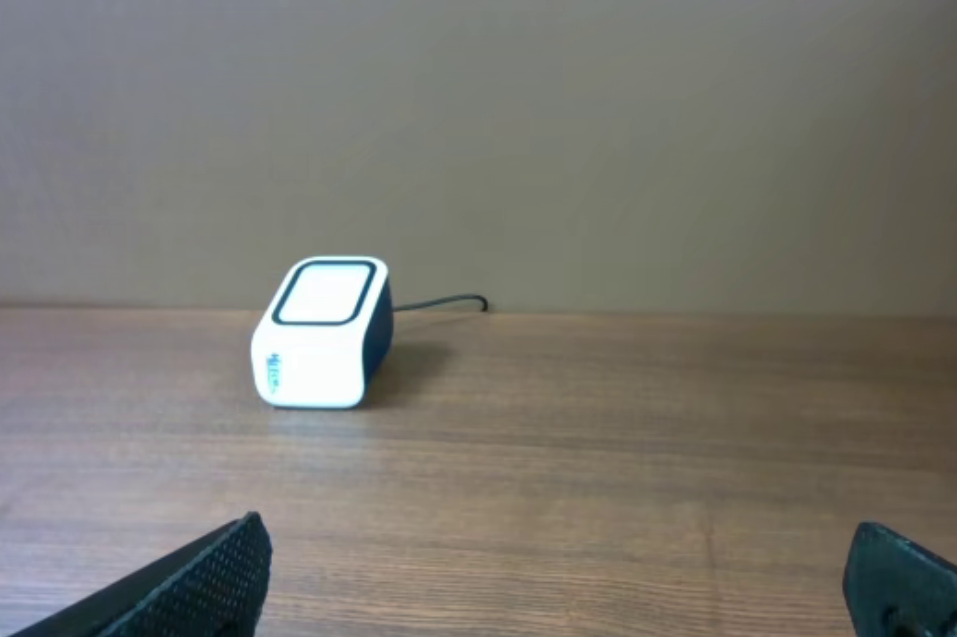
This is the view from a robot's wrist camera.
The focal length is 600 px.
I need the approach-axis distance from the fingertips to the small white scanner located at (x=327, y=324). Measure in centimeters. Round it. 36
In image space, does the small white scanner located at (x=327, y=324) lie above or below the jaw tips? above
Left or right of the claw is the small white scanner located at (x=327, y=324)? left
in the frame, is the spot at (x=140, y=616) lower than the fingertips yes
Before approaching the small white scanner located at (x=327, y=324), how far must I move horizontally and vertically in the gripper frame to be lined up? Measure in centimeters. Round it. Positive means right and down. [-18, 12]
